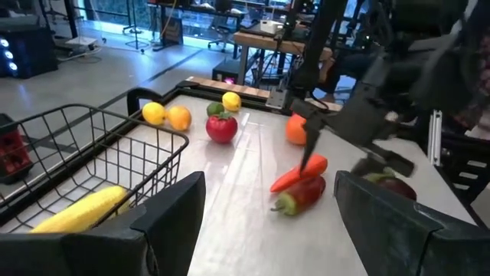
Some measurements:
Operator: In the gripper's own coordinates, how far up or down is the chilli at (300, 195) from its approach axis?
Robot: Shift 17.1 centimetres down.
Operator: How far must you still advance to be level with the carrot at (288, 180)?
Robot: The carrot at (288, 180) is 30.1 centimetres ahead.
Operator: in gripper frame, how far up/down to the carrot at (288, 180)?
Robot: Go 16.6 centimetres down.
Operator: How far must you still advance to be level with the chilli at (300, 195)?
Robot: The chilli at (300, 195) is 26.1 centimetres ahead.
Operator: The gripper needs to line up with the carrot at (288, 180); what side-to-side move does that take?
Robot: Looks like 6.2 centimetres to the right.
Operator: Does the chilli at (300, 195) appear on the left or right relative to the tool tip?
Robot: That's right.
